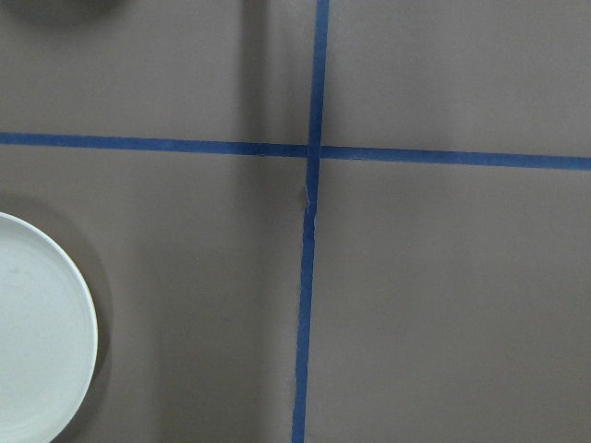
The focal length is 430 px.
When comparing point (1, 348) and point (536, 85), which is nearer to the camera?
point (536, 85)

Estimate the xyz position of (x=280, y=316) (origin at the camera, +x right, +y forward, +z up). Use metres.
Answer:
(-0.013, 0.342, -0.077)

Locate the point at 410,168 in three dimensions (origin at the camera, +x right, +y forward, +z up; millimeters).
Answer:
(90, 336, 41)

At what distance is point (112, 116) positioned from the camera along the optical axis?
0.349 metres

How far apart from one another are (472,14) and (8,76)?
380 mm

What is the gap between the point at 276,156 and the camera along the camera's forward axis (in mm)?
342

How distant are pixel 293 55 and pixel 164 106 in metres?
0.111

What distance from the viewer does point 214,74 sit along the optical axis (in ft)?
1.130

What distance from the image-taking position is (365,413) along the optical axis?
13.32 inches

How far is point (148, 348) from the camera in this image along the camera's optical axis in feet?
1.142

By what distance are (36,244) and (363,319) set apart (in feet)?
0.887

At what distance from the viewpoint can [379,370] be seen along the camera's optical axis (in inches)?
13.29

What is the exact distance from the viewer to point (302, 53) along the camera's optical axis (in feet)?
1.118

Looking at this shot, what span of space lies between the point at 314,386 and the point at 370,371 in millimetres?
46

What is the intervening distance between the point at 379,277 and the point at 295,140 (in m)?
0.128

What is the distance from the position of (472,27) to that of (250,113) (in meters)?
0.187

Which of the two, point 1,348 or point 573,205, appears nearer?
point 573,205

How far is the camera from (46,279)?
349 millimetres

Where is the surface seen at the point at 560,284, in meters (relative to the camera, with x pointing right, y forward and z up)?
(0.205, 0.331, -0.050)

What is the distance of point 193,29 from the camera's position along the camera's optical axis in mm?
345
